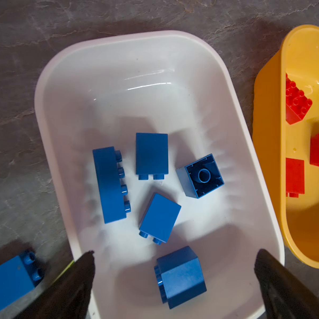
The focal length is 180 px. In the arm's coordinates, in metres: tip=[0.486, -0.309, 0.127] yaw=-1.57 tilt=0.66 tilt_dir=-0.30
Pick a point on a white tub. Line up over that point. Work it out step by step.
White tub: pixel (115, 82)
Going straight down, the gripper lands at: (153, 227)
Offset right in the image ≈ -0.042 m
Offset up in the image ≈ 0.141 m
Image right, in the arm's axes = (cos(yaw), sin(yaw)) = (cos(-1.57), sin(-1.57)) = (0.001, -1.000)
Image up, in the arm's axes = (-sin(yaw), cos(yaw)) = (1.000, 0.001)
Move = offset right × image right + offset up × image up = -0.042 × (0.001, -1.000) + 0.141 × (1.000, 0.001) = (0.141, 0.042) m
Target = tip + move = (0.486, -0.309) + (0.141, 0.042) = (0.627, -0.267) m
Distance to move = √(0.141² + 0.042²) = 0.147 m
Already lined up (within 0.02 m)? 0.147 ≥ 0.02, so no
